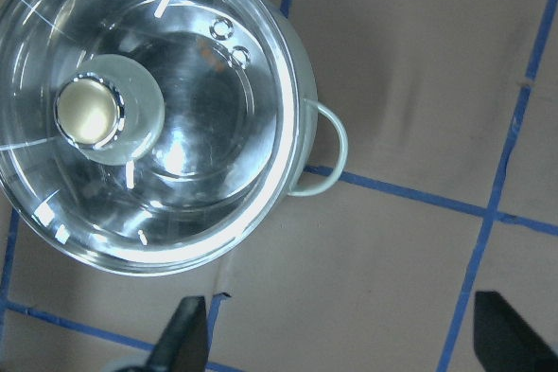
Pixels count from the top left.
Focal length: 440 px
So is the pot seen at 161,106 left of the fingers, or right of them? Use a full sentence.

To grasp the pot seen at 161,106, the jaws have to slide left.

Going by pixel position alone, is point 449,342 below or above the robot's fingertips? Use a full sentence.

Point 449,342 appears below the robot's fingertips in the camera image.

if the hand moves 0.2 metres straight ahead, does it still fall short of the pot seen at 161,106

No.

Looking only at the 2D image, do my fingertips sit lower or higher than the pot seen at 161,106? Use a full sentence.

In the 2D image, the fingertips appear lower than the pot seen at 161,106.

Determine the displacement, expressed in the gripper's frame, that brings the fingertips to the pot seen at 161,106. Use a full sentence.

In the end effector's own frame, reaching the pot seen at 161,106 takes a move of 0.104 metres to the left, 0.068 metres up and 0.131 metres forward.

